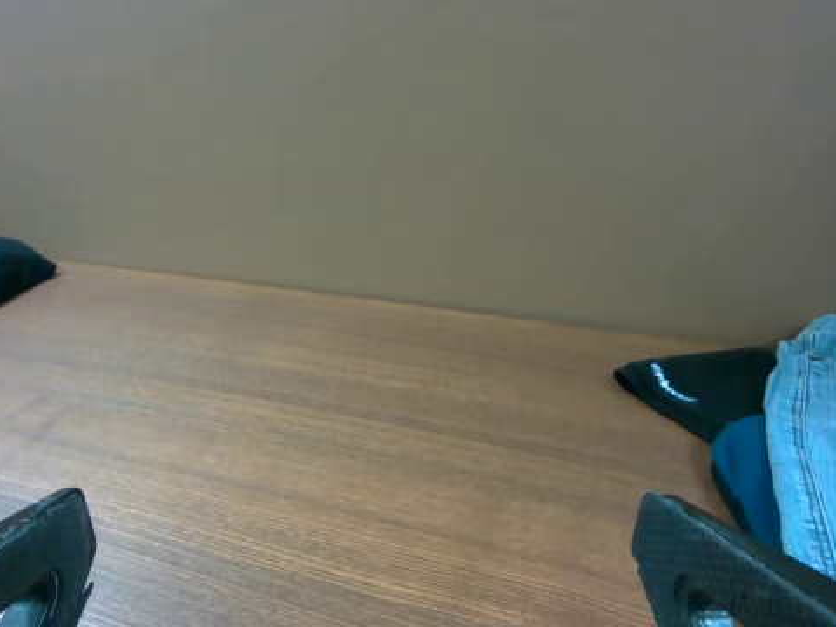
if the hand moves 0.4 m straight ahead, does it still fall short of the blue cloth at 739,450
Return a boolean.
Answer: False
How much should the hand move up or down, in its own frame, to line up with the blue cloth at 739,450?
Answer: 173 mm down.
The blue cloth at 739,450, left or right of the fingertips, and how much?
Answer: 246 mm to the right.
